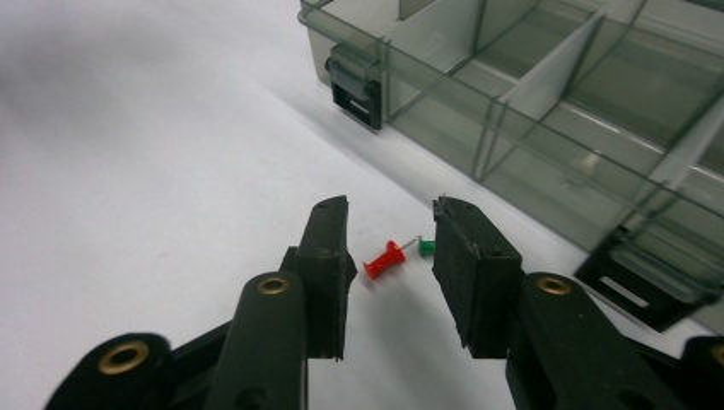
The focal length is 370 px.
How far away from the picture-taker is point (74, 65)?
20.8cm

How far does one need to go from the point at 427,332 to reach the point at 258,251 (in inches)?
2.57

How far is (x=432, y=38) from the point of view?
0.15m

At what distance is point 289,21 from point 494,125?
158mm

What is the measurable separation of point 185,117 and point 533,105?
15.5 cm

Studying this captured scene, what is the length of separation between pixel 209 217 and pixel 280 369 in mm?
107

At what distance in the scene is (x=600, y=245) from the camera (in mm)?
106

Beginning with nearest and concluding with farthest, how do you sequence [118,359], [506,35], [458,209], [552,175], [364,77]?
[118,359] < [458,209] < [552,175] < [364,77] < [506,35]

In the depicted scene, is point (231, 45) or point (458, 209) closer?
point (458, 209)

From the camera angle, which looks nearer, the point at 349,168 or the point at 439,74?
the point at 439,74

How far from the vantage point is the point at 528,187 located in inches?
4.93

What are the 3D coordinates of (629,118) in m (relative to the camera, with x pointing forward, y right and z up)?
(0.150, 0.109, 0.035)

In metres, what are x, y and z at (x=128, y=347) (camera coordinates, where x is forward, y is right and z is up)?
(0.057, -0.036, -0.022)

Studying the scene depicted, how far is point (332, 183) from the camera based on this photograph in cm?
15.0

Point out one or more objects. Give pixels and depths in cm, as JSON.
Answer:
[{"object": "green push pin", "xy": [424, 246], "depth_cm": 12.7}, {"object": "red push pin", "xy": [385, 258], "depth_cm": 12.4}]

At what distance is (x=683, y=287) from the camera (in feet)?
0.31

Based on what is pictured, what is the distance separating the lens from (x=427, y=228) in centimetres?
13.6

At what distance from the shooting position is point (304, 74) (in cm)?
19.1
